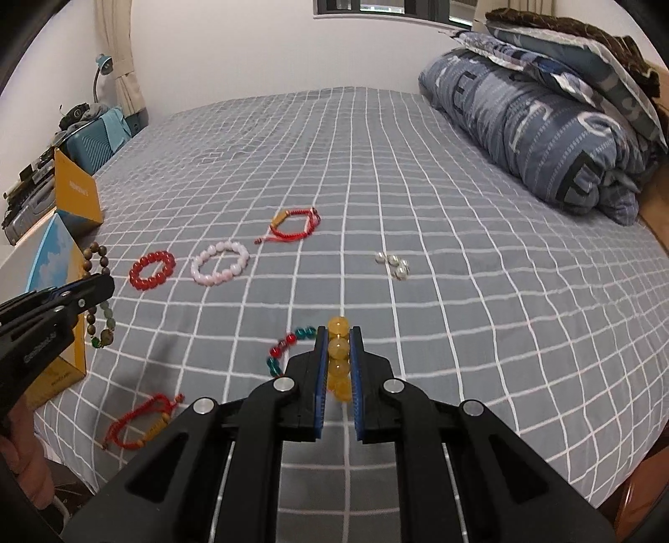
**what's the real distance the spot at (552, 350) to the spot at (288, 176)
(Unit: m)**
0.496 meters.

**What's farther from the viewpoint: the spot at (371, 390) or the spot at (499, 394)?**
The spot at (499, 394).

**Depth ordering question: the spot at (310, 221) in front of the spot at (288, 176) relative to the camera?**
Yep.

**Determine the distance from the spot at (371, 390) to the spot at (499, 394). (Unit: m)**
0.178 meters.

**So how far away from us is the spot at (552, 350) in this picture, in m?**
0.189 meters.

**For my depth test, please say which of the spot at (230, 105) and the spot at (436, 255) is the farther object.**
The spot at (230, 105).

